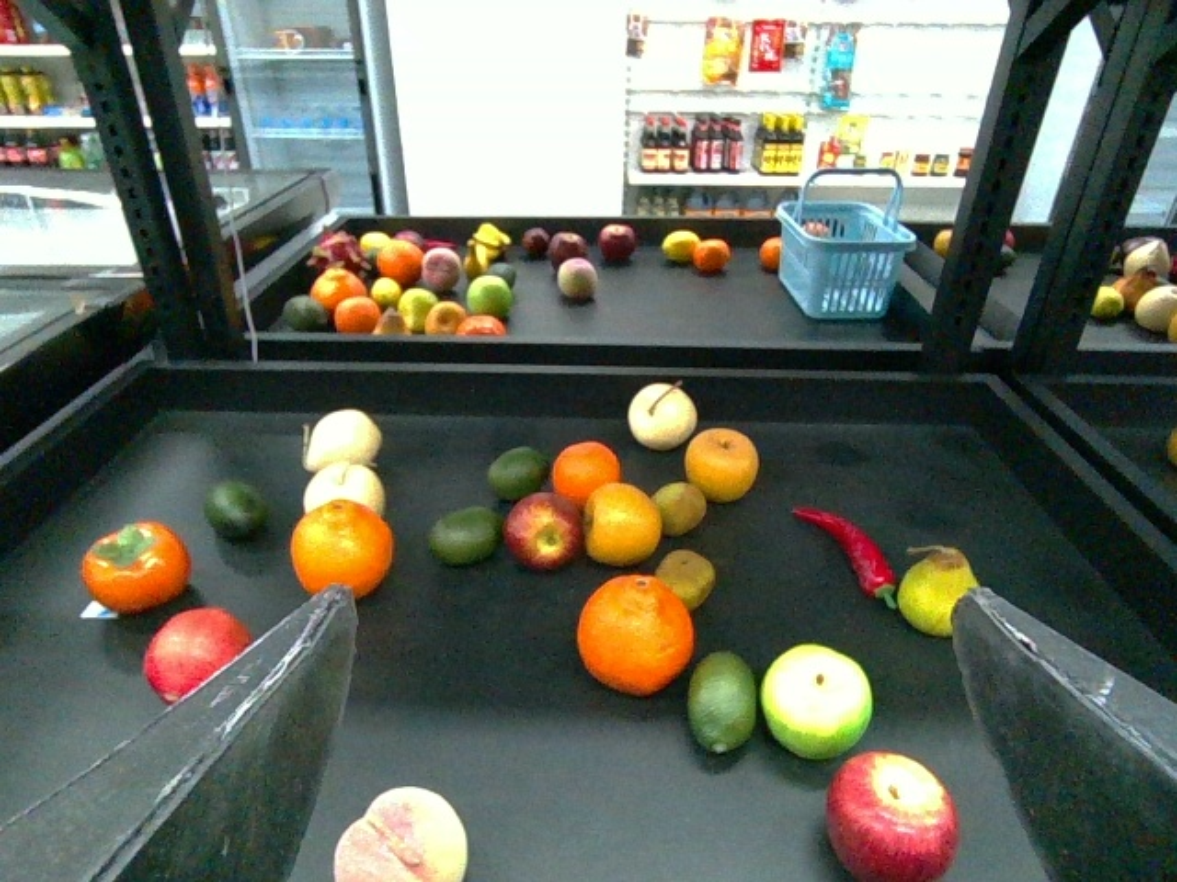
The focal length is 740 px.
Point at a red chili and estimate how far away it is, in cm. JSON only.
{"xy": [867, 555], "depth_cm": 73.2}
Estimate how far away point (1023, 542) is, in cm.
78.3
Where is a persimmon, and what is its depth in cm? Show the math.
Pixel: (135, 565)
Opposite edges: (118, 532), (156, 608)
Size in pixels = √((156 - 118)² + (608 - 532)²) = 85 px
Actual size ≈ 7.9 cm
Distance from the camera = focal length × actual size / size in pixels = 740 × 7.9 / 85 = 68.8 cm
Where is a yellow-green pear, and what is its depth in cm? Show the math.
Pixel: (937, 588)
Opposite edges: (923, 632), (948, 546)
Size in pixels = √((948 - 923)² + (632 - 546)²) = 90 px
Actual size ≈ 8.1 cm
Distance from the camera = focal length × actual size / size in pixels = 740 × 8.1 / 90 = 66.6 cm
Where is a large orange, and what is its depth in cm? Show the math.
Pixel: (635, 634)
Opposite edges: (594, 593), (677, 677)
Size in pixels = √((677 - 594)² + (677 - 593)²) = 118 px
Actual size ≈ 9.6 cm
Distance from the camera = focal length × actual size / size in pixels = 740 × 9.6 / 118 = 60.2 cm
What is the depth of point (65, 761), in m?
0.563
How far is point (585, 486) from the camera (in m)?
0.803
